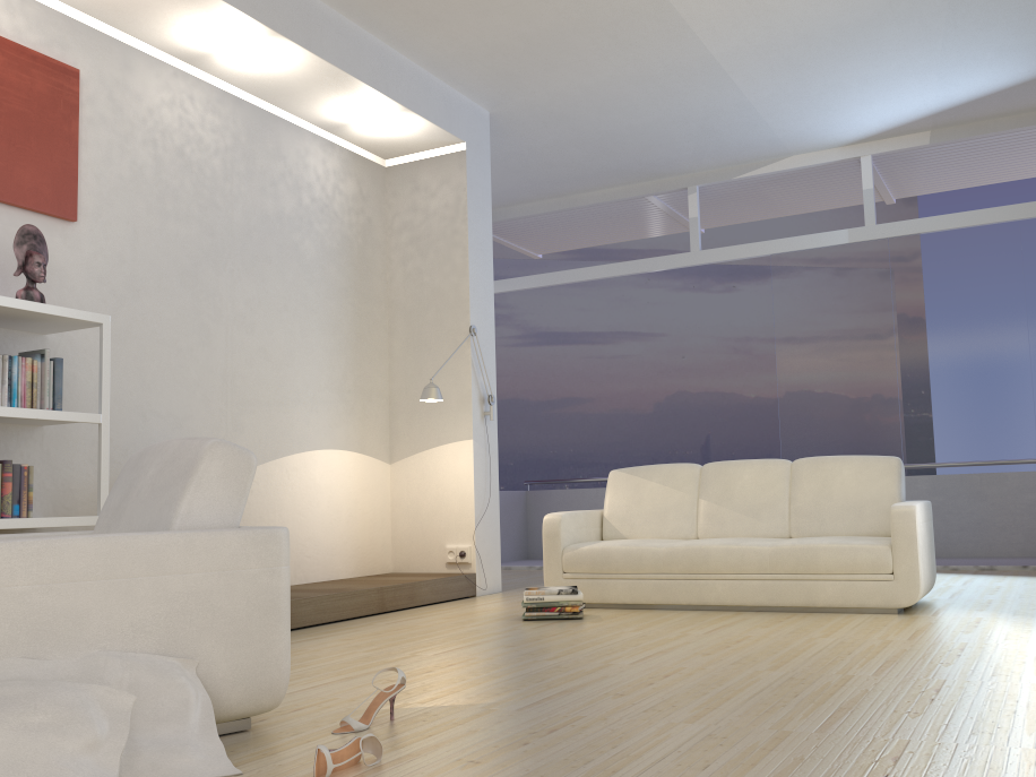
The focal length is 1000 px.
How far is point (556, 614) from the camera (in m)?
5.49
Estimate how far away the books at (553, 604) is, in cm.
550.2
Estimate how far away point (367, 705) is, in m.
2.87
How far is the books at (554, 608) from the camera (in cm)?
549.6
